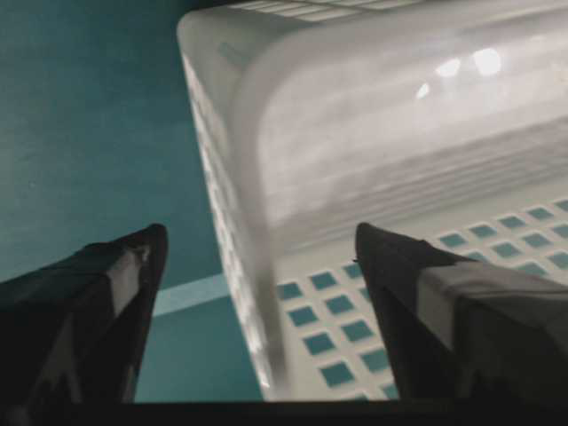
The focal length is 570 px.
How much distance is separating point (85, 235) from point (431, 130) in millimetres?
151

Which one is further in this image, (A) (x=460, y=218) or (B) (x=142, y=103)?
(A) (x=460, y=218)

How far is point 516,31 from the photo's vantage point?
23.7cm

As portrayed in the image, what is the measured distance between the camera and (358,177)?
0.245 m

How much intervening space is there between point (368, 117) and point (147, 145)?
90mm

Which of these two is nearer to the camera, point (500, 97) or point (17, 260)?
point (17, 260)

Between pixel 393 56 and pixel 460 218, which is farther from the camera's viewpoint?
pixel 460 218

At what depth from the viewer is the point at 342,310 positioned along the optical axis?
0.222 meters

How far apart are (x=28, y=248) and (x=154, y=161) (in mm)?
59

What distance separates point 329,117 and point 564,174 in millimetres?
135

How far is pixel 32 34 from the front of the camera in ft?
0.601

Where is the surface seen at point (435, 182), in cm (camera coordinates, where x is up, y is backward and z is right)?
(1.2, -25.9, 7.4)

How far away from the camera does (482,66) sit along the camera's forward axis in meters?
0.240

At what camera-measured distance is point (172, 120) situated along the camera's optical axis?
0.211m

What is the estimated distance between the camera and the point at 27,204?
0.207 meters

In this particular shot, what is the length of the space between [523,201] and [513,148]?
0.087 ft

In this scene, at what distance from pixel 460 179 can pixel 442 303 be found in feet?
0.555

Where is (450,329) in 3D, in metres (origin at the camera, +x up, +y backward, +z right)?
(-0.022, -0.103, 0.032)

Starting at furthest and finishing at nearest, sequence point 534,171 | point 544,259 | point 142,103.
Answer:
point 534,171
point 544,259
point 142,103

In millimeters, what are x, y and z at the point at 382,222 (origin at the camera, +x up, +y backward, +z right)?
(-6, -259, 50)

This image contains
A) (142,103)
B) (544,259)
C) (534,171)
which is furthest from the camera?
(534,171)

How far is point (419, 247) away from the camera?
135mm

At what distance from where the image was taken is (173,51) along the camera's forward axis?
0.200m
